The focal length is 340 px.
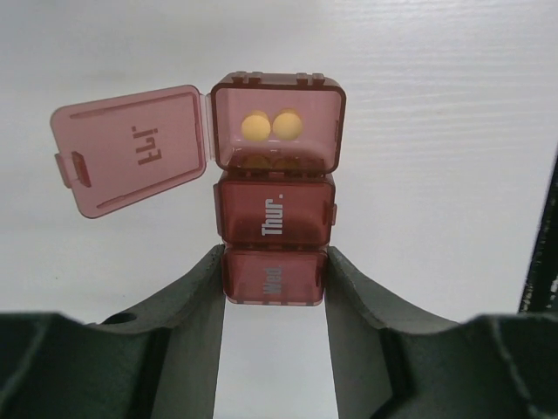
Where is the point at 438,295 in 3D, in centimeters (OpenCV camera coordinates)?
(12.5, 6.7, 27.2)

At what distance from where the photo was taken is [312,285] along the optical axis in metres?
0.130

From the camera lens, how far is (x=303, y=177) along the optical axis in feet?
0.362

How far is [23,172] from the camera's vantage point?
28.9cm

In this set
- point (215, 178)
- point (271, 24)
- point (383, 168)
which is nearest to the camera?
point (271, 24)

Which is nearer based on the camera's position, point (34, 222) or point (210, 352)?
point (210, 352)

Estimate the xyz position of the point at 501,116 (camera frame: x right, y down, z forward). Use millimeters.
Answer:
(144, -63, 221)

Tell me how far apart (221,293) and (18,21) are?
0.266 meters

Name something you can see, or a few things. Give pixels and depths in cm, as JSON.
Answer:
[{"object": "pill box", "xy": [278, 222], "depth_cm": 11.7}]

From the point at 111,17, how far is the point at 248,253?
21.5cm

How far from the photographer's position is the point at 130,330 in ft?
0.217

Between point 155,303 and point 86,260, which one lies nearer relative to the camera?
point 155,303

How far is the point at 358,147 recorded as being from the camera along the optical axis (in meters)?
0.241

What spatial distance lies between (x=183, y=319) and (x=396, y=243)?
21.5cm

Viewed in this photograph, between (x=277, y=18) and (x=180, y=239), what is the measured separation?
184 millimetres

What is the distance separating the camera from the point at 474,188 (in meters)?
0.239

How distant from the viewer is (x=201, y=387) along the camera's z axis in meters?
0.096

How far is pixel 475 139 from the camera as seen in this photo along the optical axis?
0.228m
